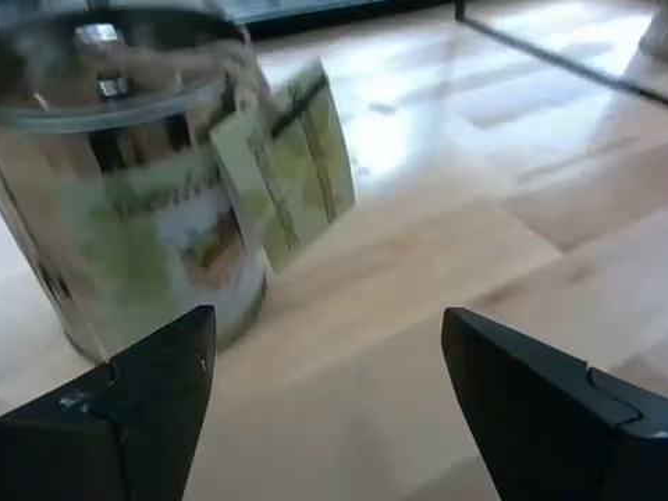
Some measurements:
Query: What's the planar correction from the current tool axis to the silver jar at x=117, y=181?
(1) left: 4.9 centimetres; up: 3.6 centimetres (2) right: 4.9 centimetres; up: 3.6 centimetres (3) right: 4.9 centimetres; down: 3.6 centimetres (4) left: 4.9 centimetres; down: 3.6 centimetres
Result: 1
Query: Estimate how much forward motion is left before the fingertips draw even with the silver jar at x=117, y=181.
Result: 0.6 centimetres.
